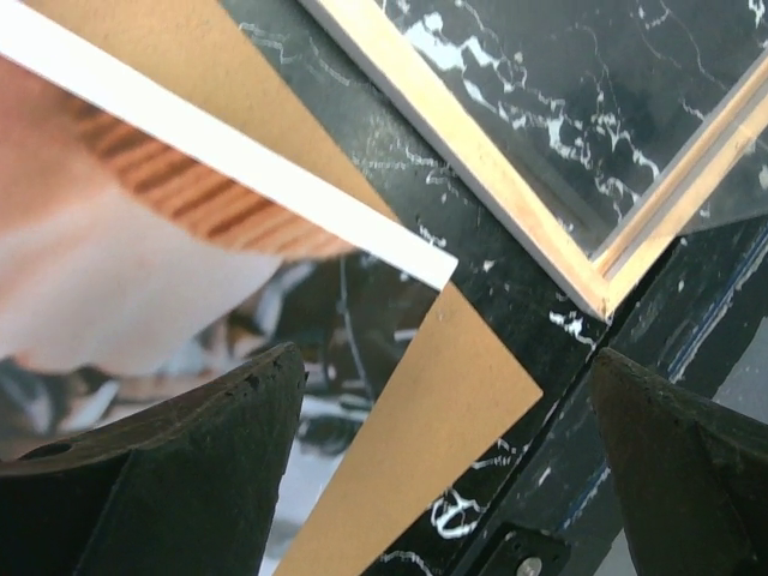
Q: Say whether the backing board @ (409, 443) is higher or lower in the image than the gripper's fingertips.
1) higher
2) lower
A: 2
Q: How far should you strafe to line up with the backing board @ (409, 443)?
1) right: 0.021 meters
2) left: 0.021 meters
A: 2
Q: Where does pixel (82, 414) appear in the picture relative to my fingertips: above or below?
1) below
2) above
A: 1
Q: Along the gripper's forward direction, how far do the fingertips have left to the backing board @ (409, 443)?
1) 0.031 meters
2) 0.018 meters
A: 1
